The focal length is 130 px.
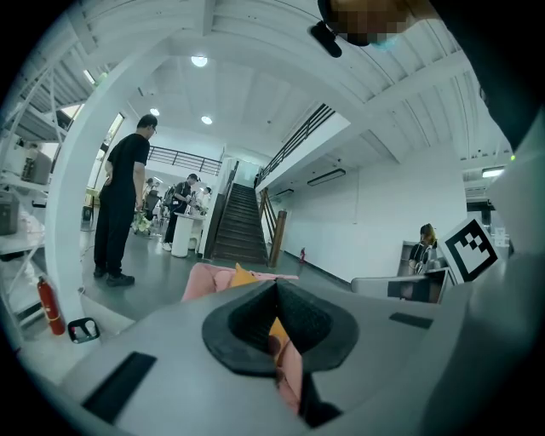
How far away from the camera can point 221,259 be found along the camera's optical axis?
2523 millimetres

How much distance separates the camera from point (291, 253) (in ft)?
14.885

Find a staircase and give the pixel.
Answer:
(238, 226)

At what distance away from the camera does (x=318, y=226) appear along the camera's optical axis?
357.8 cm

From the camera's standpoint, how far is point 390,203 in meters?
1.855

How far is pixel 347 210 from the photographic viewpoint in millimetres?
2748

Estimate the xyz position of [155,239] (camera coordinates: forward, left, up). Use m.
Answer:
(2.413, 2.804, -0.496)

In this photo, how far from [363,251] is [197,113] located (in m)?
8.098

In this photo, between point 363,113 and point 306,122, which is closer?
point 363,113

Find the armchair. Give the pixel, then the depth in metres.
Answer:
[209, 278], 0.599 metres

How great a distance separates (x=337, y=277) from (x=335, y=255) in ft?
1.620

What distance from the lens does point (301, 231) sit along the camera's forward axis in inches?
169.76

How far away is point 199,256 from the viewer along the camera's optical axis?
7.430ft

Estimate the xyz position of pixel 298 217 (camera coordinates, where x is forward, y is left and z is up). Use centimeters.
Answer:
(463.0, -88.5, 4.4)

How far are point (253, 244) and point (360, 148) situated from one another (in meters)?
3.197

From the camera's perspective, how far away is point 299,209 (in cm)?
467.3

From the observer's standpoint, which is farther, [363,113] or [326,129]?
[326,129]

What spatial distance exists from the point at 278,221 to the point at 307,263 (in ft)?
5.599

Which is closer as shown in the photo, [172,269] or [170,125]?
[172,269]
